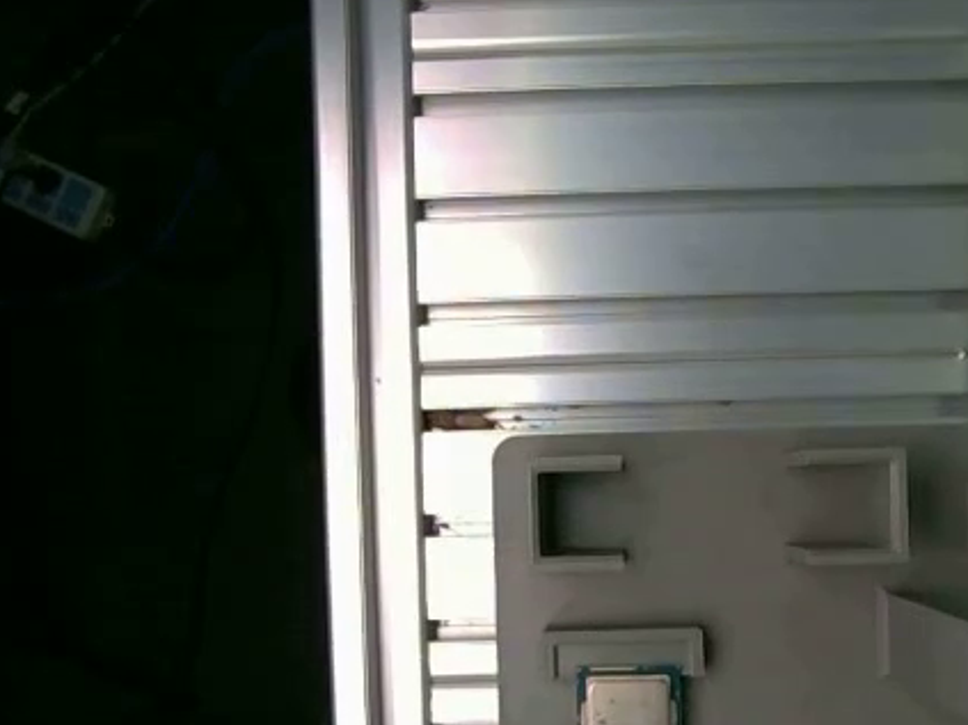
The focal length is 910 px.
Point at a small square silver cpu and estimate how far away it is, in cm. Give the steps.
Position in the image: (630, 707)
Opposite edges: (579, 720), (675, 717)
Apparent span = √((675 − 579)² + (720 − 717)²) = 96 px
Actual span ≈ 3.4 cm
Distance from the camera = focal length × actual span ÷ apparent span = 910 × 3.4 ÷ 96 = 32.2 cm
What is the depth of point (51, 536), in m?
1.193
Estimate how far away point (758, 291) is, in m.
0.342
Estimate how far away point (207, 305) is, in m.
1.188
